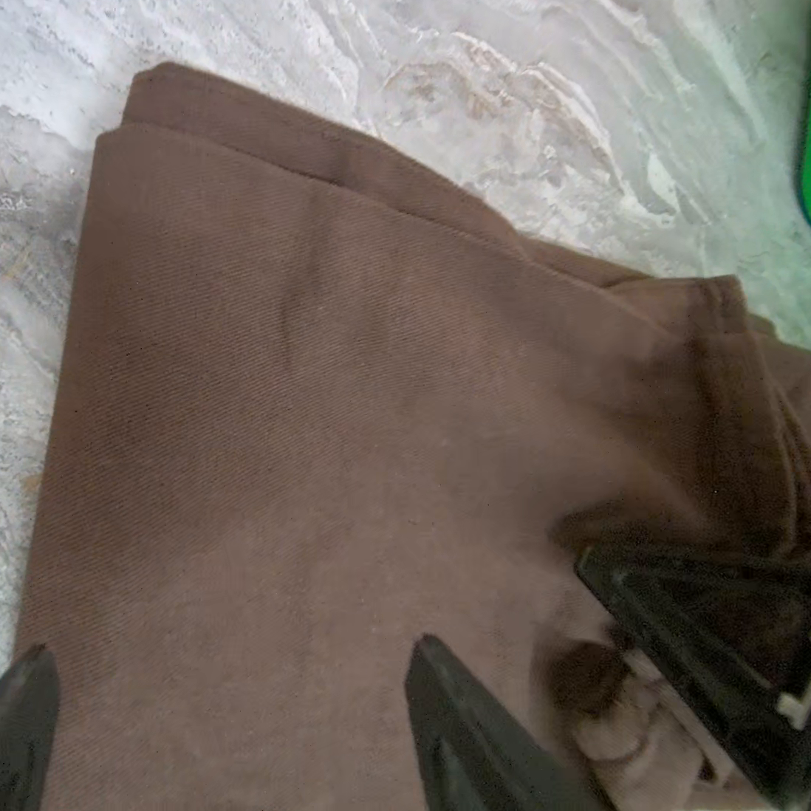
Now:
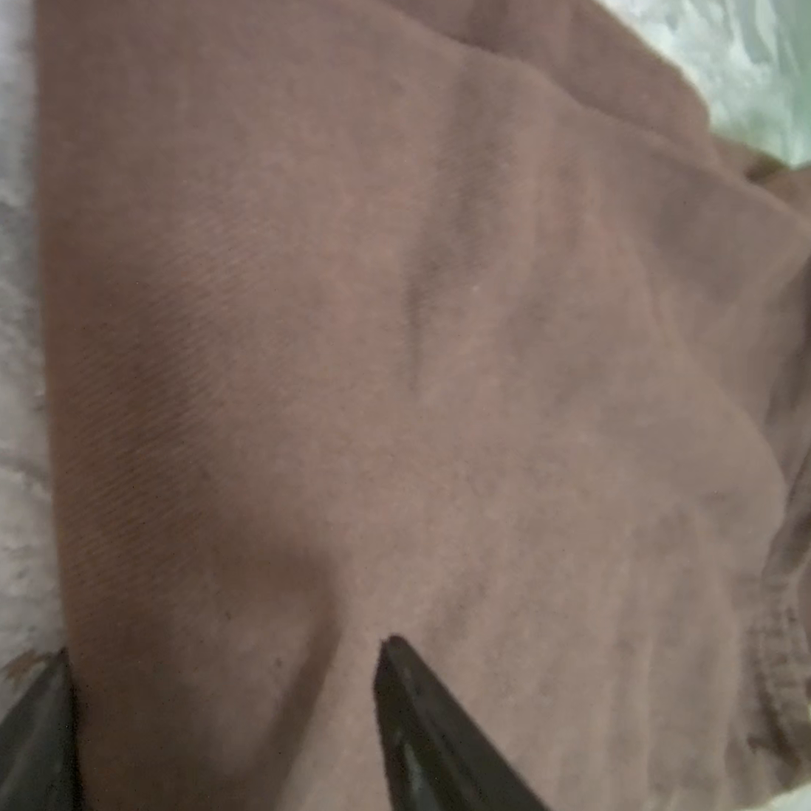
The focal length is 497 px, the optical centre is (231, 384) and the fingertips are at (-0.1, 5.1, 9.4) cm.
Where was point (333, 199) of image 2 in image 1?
[230, 249]
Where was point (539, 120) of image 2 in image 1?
[366, 220]
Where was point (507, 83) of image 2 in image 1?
[337, 198]
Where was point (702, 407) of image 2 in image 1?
[537, 432]
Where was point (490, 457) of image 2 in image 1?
[357, 435]
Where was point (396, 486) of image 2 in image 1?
[273, 428]
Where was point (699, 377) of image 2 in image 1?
[528, 405]
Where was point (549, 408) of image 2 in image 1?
[401, 408]
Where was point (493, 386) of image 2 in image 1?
[350, 381]
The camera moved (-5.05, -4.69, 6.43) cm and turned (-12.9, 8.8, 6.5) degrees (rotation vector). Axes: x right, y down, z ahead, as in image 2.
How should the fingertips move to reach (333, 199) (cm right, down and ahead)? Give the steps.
Same point in image 1: (230, 249)
Lens distortion: small
Without the rotation = (230, 249) rotated by (12.9, -8.8, -6.5) degrees = (125, 121)
Disparity in x = 125 - 333 = -208 px
Pixels from centre = 125 - 231 = -106 px
Depth = (focal length * move right - pixels from centre * move ahead) / disparity = (497 * (-5.05) - (-106) * 6.43) / (-208) = (-2509.85 - (-681.58)) / (-208) = -1828.27 / (-208) = 8.8 cm
Right of the camera ~ 1.8 cm
Down from the camera ~ -3.1 cm
From the fingertips = (right, down, depth) - fingertips = (1.8, -3.1, 8.8) - (-0.1, 5.1, 9.4) = (1.9, -8.2, -0.6) cm
Between the fingers? no
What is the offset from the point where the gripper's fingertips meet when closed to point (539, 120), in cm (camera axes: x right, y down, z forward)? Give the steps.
Same point in image 1: (366, 220)
Lens distortion: small
Without the rotation = (366, 220) rotated by (12.9, -8.8, -6.5) degrees = (269, 79)
Disparity in x = 269 - 539 = -270 px
Pixels from centre = 269 - 231 = 38 px
Depth = (focal length * move right - pixels from centre * move ahead) / disparity = (497 * (-5.05) - 38 * 6.43) / (-270) = (-2509.85 - 244.34) / (-270) = -2754.19 / (-270) = 10.2 cm
Right of the camera ~ 6.3 cm
Down from the camera ~ -5.1 cm
From the fingertips = (right, down, depth) - fingertips = (6.3, -5.1, 10.2) - (-0.1, 5.1, 9.4) = (6.4, -10.2, 0.8) cm
Between the fingers? no
